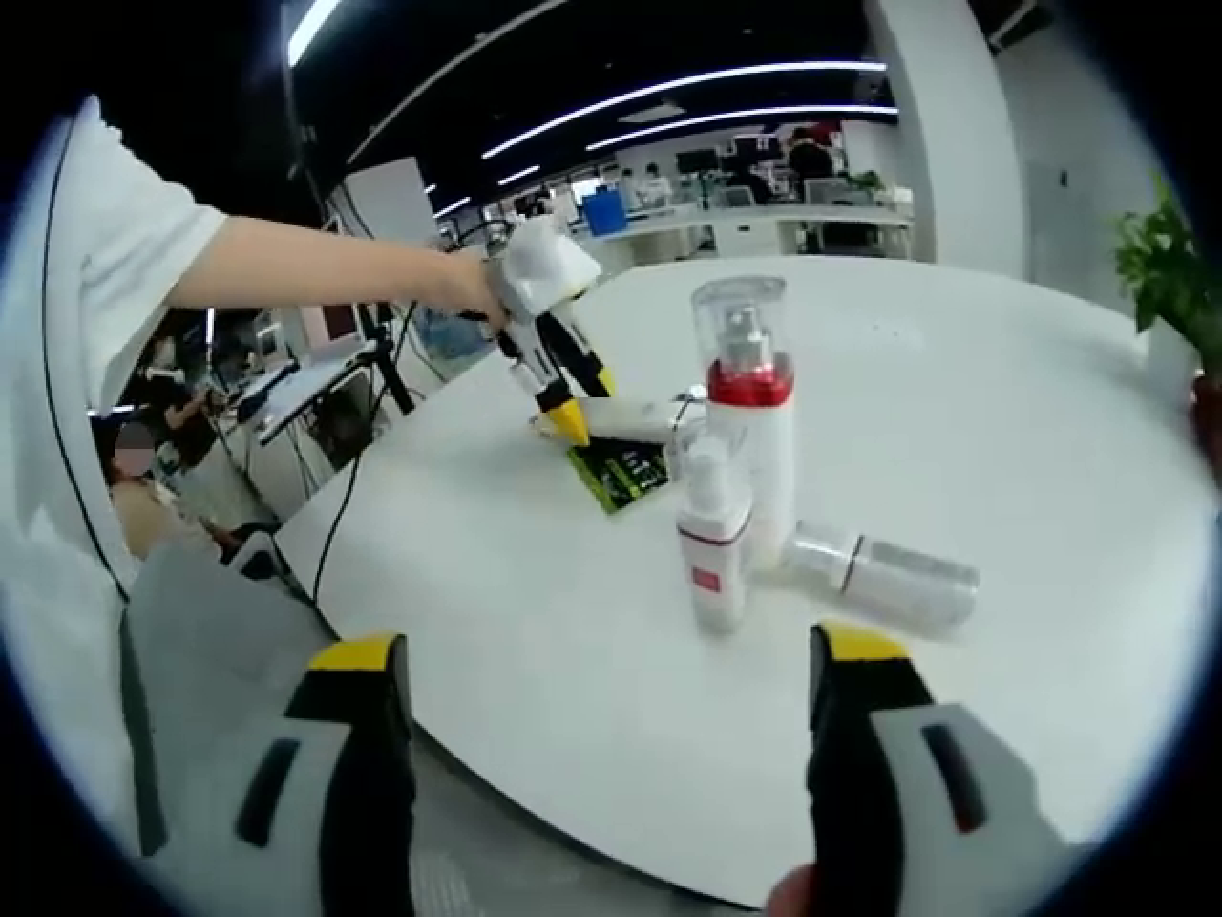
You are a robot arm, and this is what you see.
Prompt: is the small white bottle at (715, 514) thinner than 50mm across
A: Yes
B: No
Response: A: Yes

